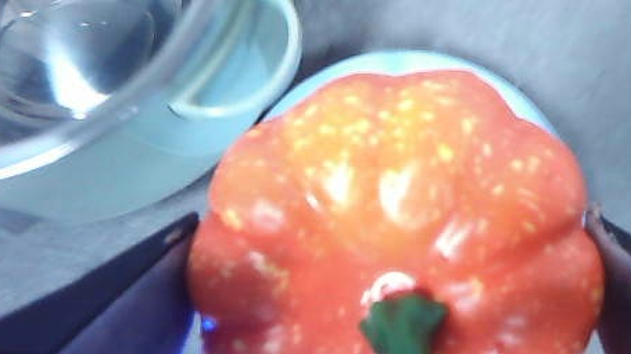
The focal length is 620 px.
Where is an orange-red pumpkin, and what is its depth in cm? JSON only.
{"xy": [398, 221], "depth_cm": 10.2}
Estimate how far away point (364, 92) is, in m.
0.12
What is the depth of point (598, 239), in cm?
12.1
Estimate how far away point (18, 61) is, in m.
0.39
